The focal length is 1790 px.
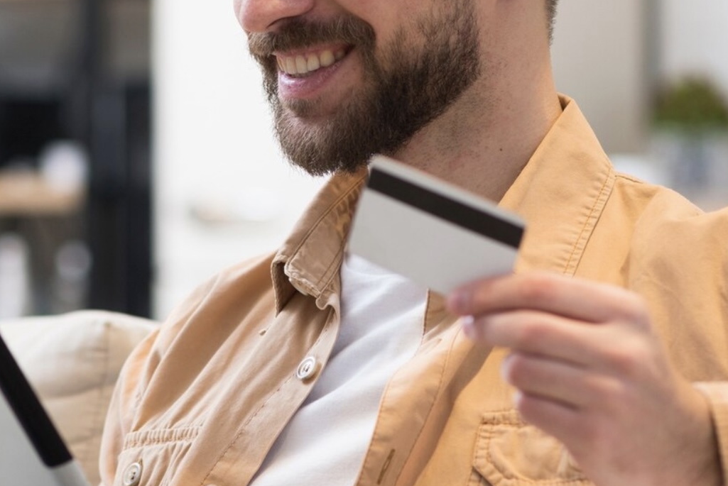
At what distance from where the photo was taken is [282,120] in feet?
4.65

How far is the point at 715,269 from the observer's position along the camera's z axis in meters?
1.24

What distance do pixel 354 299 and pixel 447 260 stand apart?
1.41 ft

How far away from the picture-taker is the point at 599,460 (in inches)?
39.6

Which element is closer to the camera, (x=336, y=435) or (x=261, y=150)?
(x=336, y=435)

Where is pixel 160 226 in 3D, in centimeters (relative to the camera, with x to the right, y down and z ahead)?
(-42, -3, 366)

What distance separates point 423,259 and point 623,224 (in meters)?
0.39

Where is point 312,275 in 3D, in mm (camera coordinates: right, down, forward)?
(-41, 26, 1405)

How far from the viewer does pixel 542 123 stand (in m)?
1.43

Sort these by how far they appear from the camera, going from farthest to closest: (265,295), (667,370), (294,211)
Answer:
(294,211), (265,295), (667,370)

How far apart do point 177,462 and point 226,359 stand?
0.36ft

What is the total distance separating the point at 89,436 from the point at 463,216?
79 centimetres

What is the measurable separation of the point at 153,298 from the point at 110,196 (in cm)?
27

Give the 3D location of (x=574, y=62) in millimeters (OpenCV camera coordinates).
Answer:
(417, -358, 3550)

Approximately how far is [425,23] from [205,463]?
0.37m

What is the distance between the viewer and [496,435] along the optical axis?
4.04ft

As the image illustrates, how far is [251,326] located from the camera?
1462mm

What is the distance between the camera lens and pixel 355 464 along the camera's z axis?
4.21 feet

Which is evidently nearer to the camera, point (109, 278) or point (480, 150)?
point (480, 150)

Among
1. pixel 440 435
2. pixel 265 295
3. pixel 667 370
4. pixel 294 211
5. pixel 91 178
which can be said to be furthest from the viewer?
pixel 91 178

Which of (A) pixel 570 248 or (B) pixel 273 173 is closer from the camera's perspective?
(A) pixel 570 248

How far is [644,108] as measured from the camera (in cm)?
389

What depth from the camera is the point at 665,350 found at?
3.68ft
